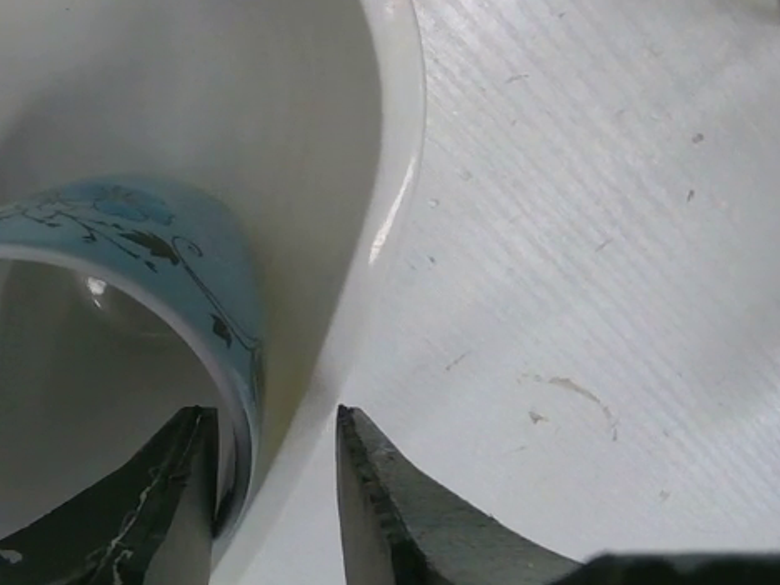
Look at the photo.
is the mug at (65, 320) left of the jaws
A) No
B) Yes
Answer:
B) Yes
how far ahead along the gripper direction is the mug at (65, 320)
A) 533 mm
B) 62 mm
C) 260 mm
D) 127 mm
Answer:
B) 62 mm
